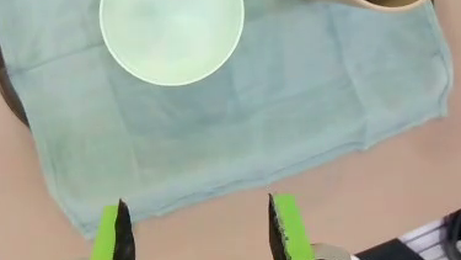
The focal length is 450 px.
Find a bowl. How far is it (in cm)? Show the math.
Pixel: (170, 10)
Endpoints: (100, 13), (244, 13)
Span in pixels = 244 - 100 = 144 px
Physical span ≈ 11.6 cm
Distance = focal length × physical span / span in pixels = 450 × 11.6 / 144 = 36.2 cm
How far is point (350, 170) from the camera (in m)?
0.446
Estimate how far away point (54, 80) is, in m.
0.389
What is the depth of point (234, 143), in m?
0.409
